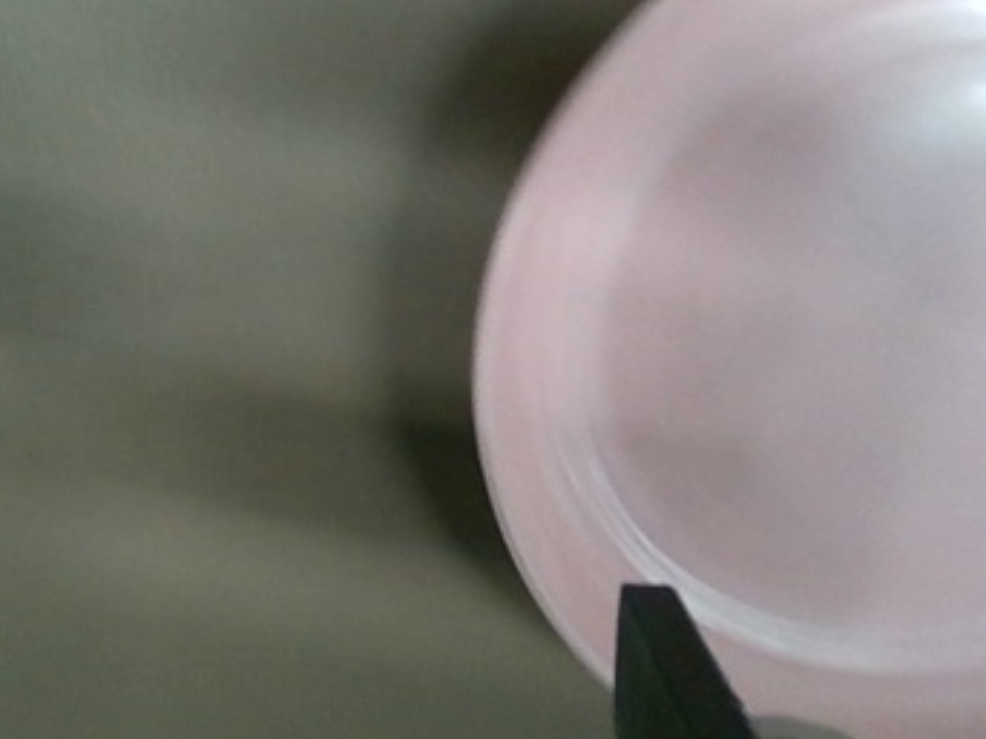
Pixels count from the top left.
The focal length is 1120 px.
The off-center distance of the pink plate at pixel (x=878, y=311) from the gripper centerline is 4.6 inches to the right.
The vertical component of the pink plate's offset from the gripper axis, in the wrist image, is 1.5 inches up.
Along where the gripper points, the separation between its tips and the pink plate is 2.7 inches.
